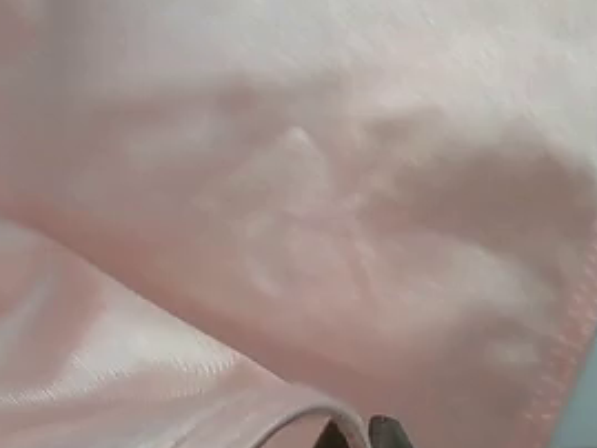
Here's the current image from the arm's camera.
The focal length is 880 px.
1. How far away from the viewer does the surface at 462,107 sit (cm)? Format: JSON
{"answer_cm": 19}
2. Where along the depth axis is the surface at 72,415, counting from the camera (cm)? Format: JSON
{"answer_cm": 21}
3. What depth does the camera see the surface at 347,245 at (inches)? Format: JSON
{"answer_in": 8}
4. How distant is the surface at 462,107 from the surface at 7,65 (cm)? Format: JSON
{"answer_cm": 11}
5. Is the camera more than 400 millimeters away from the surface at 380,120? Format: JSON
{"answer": false}
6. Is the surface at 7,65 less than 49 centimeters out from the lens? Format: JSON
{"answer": true}
